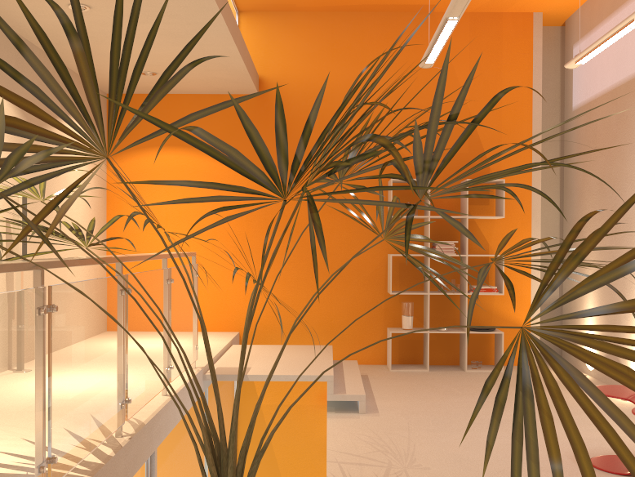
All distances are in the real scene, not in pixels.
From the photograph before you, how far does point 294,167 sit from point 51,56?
2.28 ft

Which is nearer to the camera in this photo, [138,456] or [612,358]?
[138,456]

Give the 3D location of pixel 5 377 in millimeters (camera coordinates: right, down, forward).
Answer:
(-972, 433, 2253)

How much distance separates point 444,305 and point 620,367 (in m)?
6.28

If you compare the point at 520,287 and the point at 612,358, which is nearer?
the point at 612,358

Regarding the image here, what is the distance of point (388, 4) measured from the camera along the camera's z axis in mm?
7681

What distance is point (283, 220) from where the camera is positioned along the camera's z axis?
792cm

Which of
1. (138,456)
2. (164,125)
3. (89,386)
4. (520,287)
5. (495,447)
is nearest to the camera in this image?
(164,125)

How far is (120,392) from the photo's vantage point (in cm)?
350

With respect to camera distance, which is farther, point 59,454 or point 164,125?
point 59,454

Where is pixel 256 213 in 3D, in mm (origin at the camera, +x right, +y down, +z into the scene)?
(-665, -271, 7929)

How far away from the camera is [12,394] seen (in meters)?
2.30

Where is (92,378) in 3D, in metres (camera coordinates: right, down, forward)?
(-0.96, 0.60, 3.09)

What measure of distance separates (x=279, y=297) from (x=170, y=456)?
3400 mm

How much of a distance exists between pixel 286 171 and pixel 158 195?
633 centimetres

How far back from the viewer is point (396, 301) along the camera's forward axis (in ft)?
25.9

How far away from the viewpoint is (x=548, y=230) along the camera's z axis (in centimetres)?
838

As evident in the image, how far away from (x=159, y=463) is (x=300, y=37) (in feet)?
16.7

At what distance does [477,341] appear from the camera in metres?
7.88

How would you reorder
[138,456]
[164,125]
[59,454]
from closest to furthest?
[164,125] < [59,454] < [138,456]

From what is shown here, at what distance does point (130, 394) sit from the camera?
3.69 metres

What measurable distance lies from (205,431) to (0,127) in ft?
4.22

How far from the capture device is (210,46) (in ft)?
19.9
